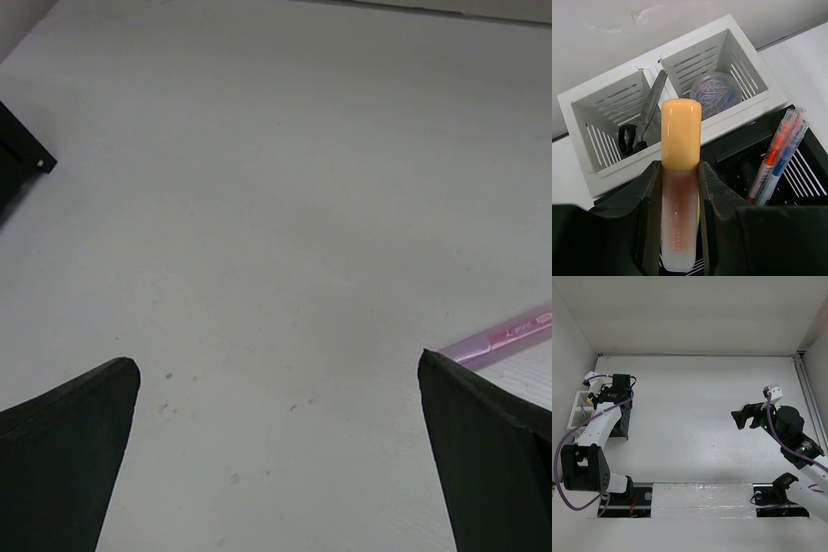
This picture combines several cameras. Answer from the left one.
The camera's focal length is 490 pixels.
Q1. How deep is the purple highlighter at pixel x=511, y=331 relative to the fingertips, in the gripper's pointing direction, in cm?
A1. ~13.6 cm

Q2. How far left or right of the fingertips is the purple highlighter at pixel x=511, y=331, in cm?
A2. right by 16.8 cm

